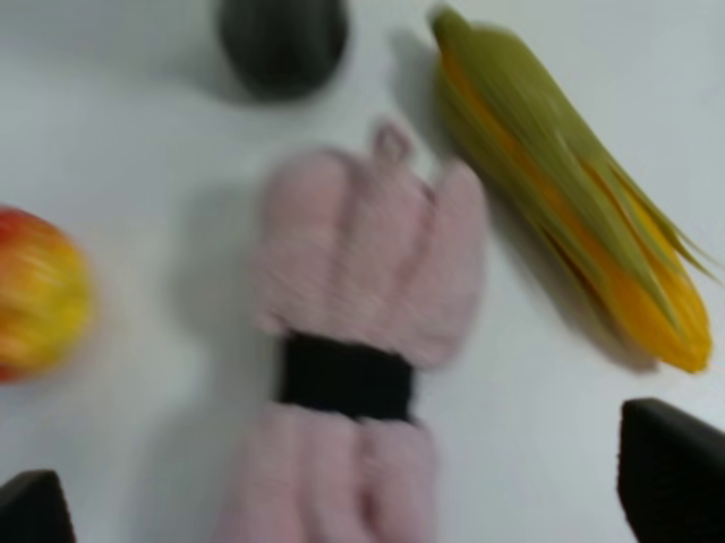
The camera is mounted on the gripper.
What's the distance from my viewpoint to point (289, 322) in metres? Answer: About 0.258 metres.
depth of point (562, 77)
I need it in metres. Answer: About 0.338 metres.
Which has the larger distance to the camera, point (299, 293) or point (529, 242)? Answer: Point (529, 242).
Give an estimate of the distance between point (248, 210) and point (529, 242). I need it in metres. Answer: About 0.129 metres.
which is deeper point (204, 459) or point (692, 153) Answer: Point (692, 153).
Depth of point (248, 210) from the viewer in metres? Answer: About 0.309 metres.
